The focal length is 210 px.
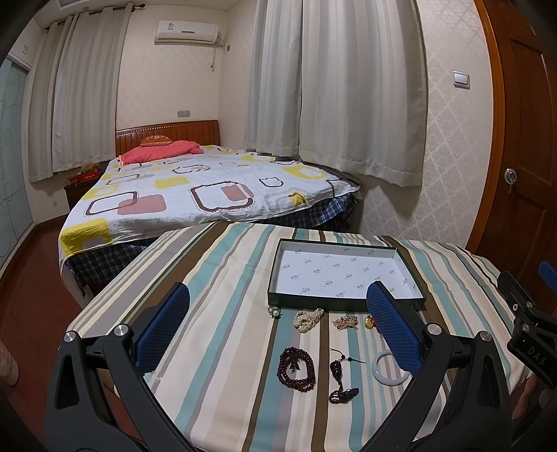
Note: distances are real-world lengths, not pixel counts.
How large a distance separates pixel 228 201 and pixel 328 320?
637mm

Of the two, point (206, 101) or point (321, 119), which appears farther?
point (206, 101)

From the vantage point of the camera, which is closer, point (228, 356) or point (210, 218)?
point (228, 356)

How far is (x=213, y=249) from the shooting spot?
552 millimetres

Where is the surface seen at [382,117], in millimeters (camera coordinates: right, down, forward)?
(532, -554, 917)

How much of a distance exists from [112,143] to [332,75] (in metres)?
2.331

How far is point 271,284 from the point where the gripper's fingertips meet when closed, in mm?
288

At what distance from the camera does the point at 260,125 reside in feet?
5.308

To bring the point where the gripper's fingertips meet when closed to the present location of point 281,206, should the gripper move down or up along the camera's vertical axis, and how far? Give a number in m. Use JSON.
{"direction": "up", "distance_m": 0.113}

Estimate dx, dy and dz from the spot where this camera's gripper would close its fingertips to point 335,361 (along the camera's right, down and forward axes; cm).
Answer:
(8.3, 16.8, 13.1)

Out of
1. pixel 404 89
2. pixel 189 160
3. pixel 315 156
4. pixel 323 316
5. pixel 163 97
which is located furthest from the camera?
pixel 163 97

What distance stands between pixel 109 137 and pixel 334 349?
8.897 ft

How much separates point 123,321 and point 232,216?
56.0 centimetres

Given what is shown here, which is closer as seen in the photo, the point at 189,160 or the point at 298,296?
the point at 298,296

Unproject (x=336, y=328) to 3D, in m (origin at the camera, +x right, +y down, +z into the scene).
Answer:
(0.102, 0.182, 0.337)

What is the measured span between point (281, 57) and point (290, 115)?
508 millimetres

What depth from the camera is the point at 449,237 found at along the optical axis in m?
0.828

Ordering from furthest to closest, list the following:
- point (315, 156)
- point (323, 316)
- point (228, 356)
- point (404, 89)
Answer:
point (315, 156)
point (404, 89)
point (323, 316)
point (228, 356)

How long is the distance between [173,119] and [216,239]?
2.440 meters

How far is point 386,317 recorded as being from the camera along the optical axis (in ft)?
0.289

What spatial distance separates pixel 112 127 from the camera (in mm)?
1704

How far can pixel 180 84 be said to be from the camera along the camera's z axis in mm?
2104

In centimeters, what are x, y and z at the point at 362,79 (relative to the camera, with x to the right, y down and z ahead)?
(45.3, -78.6, 90.6)

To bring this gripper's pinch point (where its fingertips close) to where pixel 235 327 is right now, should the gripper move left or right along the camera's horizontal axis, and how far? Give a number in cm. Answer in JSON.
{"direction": "left", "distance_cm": 7.4}

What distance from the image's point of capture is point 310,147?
4.480 ft

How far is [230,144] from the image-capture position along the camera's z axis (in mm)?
2525

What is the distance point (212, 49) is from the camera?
2.093 meters
